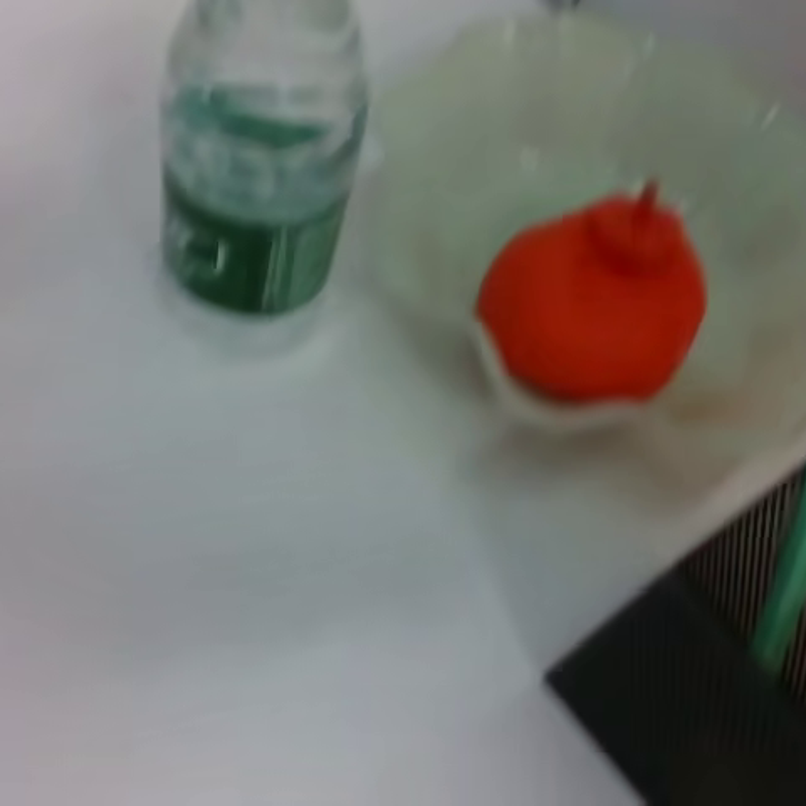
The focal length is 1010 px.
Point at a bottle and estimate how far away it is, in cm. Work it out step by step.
Position in the image: (262, 104)
Edge pixels: (163, 158), (356, 158)
Size in pixels = 356 − 163 = 193 px
Actual size ≈ 5.7 cm
Distance = focal length × actual size / size in pixels = 1010 × 5.7 / 193 = 29.8 cm
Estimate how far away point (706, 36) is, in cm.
48.6
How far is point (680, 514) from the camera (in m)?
0.392
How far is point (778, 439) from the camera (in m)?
0.365
